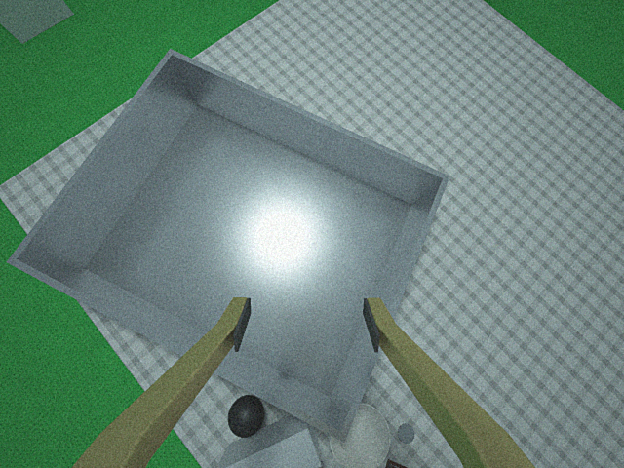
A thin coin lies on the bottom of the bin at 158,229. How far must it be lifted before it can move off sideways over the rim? 9 centimetres.
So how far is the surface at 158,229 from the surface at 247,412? 26 centimetres.
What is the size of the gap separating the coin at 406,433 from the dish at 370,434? 2 centimetres.
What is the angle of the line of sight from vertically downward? 13 deg.
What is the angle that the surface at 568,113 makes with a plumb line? 90 deg.
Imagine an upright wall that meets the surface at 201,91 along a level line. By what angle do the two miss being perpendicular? 90 deg.
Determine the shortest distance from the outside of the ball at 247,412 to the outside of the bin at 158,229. 3 centimetres.
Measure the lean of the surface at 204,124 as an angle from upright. 90 deg.
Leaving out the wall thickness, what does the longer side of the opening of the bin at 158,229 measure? 37 centimetres.
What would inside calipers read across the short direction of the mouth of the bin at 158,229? 29 centimetres.
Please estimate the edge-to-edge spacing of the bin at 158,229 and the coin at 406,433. 9 centimetres.
